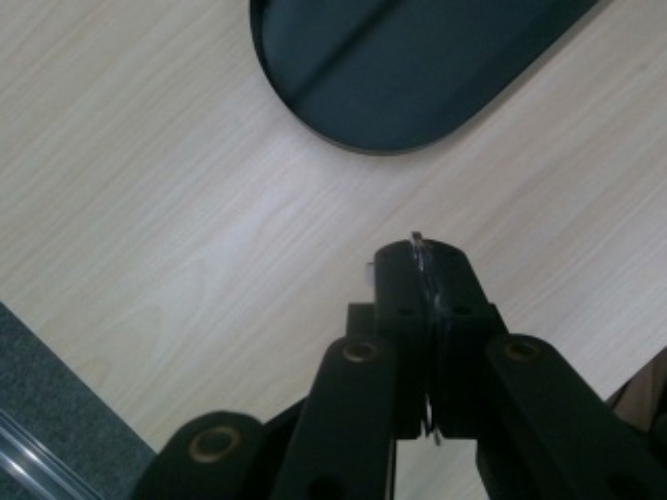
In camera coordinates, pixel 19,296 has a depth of 311 mm.
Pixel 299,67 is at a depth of 283 mm.
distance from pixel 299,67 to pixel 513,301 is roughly 203 mm
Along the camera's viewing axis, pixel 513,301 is 288 mm out.
